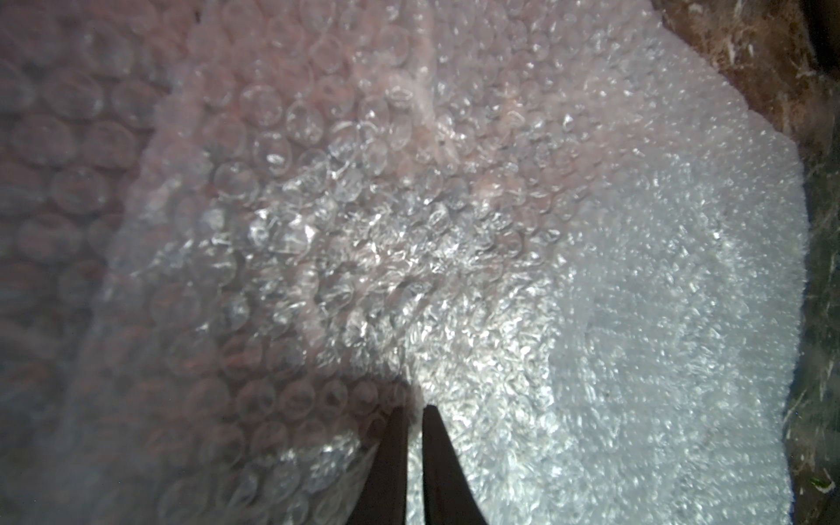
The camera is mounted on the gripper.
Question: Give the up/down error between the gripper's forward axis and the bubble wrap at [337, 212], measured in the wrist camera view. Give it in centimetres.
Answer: 5.8cm up.

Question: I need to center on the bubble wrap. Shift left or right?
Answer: Left.

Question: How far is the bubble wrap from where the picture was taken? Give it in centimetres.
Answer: 8.9cm.

